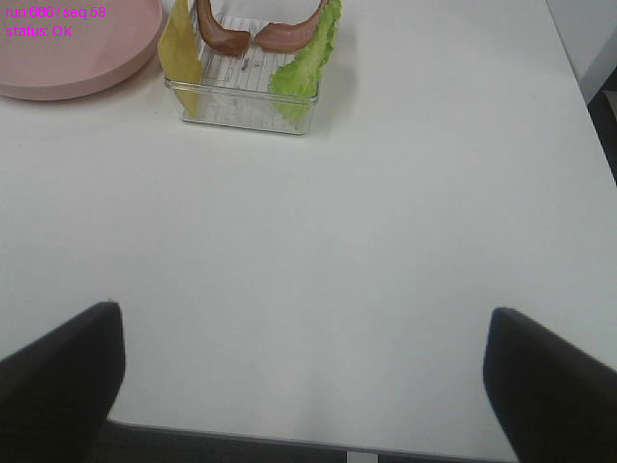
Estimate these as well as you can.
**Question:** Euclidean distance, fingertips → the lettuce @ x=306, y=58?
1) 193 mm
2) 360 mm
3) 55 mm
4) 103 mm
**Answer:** 2)

